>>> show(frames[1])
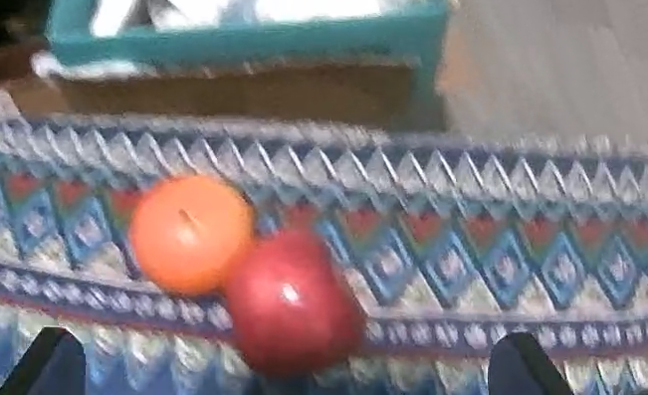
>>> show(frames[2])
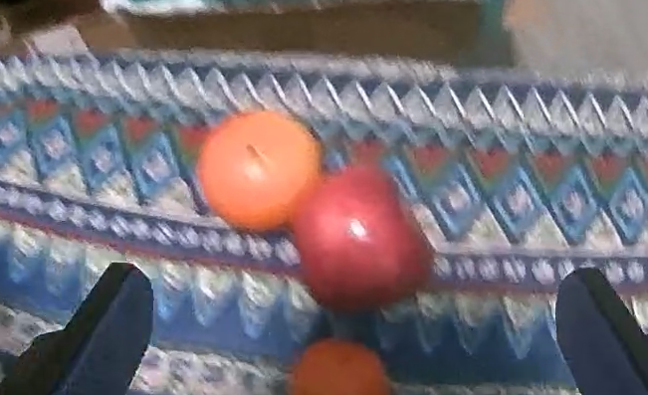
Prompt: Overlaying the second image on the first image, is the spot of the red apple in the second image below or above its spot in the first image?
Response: above

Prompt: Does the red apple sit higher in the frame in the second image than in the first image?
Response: yes

